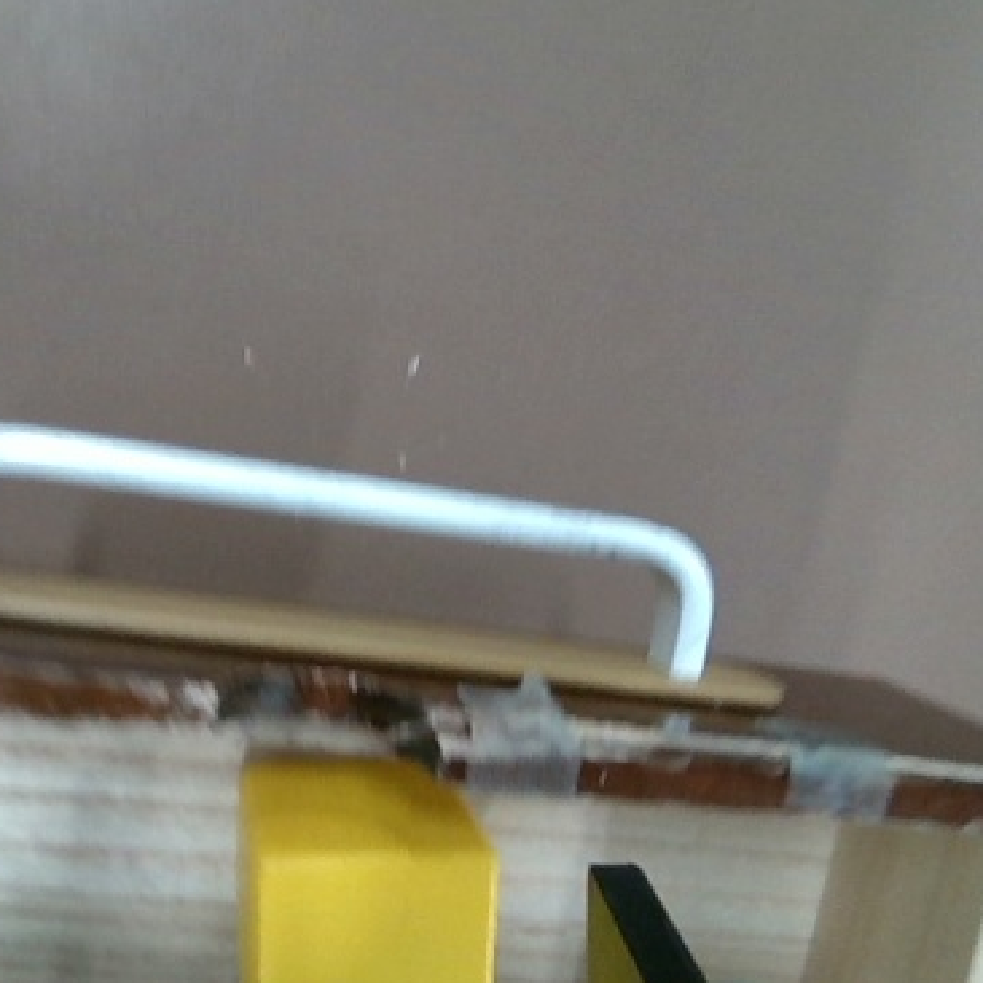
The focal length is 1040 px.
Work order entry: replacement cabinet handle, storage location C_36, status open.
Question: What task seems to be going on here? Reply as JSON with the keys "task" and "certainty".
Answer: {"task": "possibly reaching toward a white bar that looks like a handle", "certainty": "low"}

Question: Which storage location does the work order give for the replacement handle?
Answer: C_36

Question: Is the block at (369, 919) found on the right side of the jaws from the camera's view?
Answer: Yes.

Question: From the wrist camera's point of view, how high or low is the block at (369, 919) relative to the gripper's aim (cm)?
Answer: In the gripper's frame, the block at (369, 919) sits relative to its pointing line, up or down, at 2.0 centimetres down.

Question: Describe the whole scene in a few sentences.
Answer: A blurry, tilted close-up shows a white bent bar, like a handle, in front of a plain grayish-brown surface. Below it are a tan strip and a worn brown edge with peeling gray patches, above a pale, wood-grain surface. Two yellow objects poke up from the bottom of the photo, one of them with a black face.

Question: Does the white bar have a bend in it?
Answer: Yes, it does.

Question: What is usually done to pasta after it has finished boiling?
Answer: It is drained.

